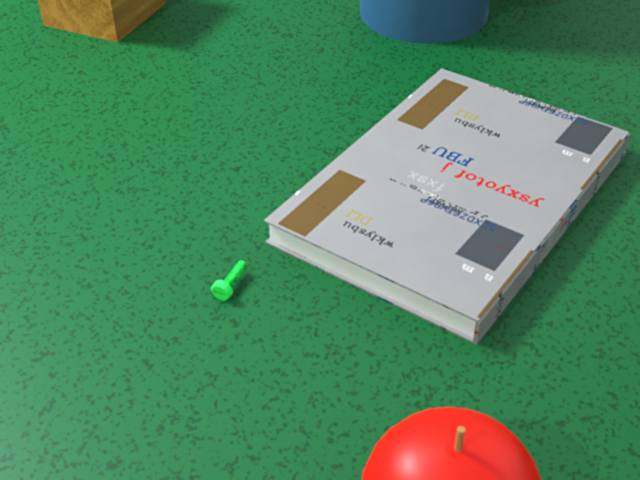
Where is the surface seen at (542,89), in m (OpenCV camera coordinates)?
(0.136, -0.092, 0.555)

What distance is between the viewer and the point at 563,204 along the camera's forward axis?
1.472 ft

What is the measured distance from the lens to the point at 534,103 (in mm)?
517

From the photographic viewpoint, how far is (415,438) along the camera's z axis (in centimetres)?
29.7

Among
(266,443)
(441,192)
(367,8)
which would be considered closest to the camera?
(266,443)

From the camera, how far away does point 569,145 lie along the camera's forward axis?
48.6 centimetres

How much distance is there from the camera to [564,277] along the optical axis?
1.414 feet

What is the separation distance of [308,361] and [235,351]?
33 millimetres

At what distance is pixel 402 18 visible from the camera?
23.25 inches

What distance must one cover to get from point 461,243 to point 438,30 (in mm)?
215

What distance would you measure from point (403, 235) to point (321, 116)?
13.1 cm

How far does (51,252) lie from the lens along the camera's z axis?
44.9cm

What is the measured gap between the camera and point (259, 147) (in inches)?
20.19

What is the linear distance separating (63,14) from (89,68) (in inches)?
2.23

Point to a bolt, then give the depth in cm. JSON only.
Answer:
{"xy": [225, 285], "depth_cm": 41.7}

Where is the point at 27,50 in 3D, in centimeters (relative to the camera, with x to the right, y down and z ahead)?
(-19.2, -12.4, 59.8)

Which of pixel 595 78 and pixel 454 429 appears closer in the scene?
pixel 454 429

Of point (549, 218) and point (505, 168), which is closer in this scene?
point (549, 218)
